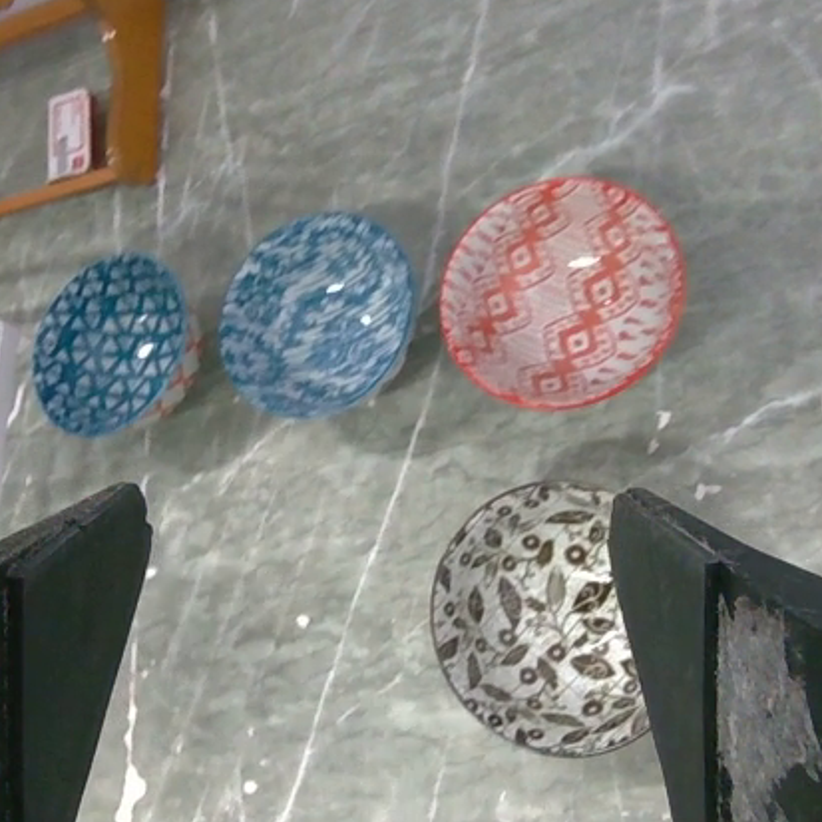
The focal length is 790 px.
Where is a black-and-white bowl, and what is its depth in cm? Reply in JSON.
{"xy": [542, 617], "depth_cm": 38.9}
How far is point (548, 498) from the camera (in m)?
0.36
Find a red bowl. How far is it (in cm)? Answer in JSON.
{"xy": [562, 293], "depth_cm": 42.5}
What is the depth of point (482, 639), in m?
0.38
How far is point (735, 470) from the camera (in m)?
0.38
